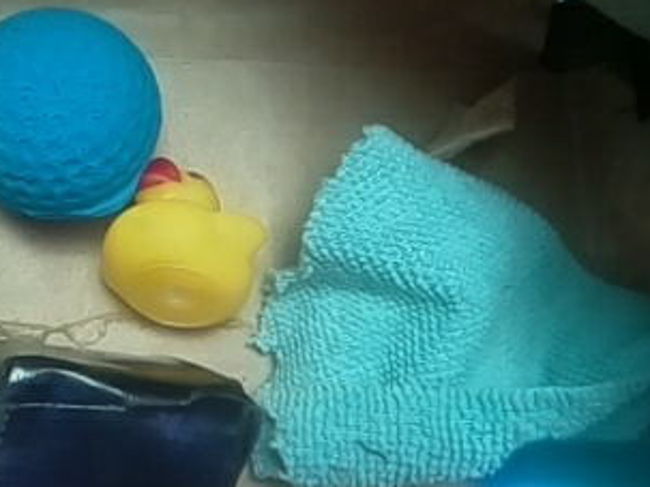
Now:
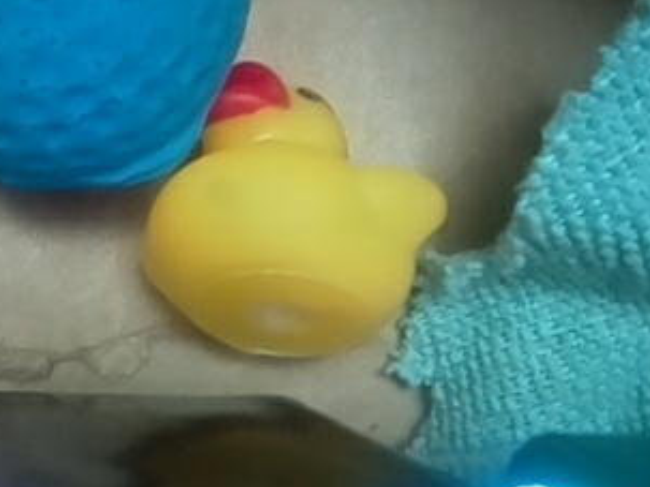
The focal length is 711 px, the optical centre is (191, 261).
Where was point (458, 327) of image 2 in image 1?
[289, 314]
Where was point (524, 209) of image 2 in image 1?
[305, 240]
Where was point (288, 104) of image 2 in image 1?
[181, 180]
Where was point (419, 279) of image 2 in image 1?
[266, 286]
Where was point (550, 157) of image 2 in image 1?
[316, 212]
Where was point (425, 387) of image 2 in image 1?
[272, 352]
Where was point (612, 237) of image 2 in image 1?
[353, 254]
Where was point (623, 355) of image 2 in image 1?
[377, 326]
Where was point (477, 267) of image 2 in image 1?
[291, 275]
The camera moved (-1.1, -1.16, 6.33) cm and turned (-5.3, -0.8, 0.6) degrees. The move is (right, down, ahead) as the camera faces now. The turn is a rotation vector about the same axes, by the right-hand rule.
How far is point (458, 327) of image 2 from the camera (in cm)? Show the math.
Same point in image 1: (289, 314)
Lens distortion: small
With the camera's turn undone = (289, 314) rotated by (5.3, 0.8, -0.6) degrees = (299, 247)
Parallax in x = 299 - 458 = -159 px
Pixels from centre = 299 - 191 = 108 px
Depth = (focal length * move right - pixels from centre * move ahead) / parallax = (711 * (-1.1) - 108 * 6.33) / (-159) = (-782.1 - 683.64) / (-159) = -1465.74 / (-159) = 9.2 cm
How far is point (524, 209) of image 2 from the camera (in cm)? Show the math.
Same point in image 1: (305, 240)
Lens distortion: small
With the camera's turn undone = (305, 240) rotated by (5.3, 0.8, -0.6) degrees = (315, 172)
Parallax in x = 315 - 524 = -209 px
Pixels from centre = 315 - 191 = 124 px
Depth = (focal length * move right - pixels from centre * move ahead) / parallax = (711 * (-1.1) - 124 * 6.33) / (-209) = (-782.1 - 784.92) / (-209) = -1567.02 / (-209) = 7.5 cm
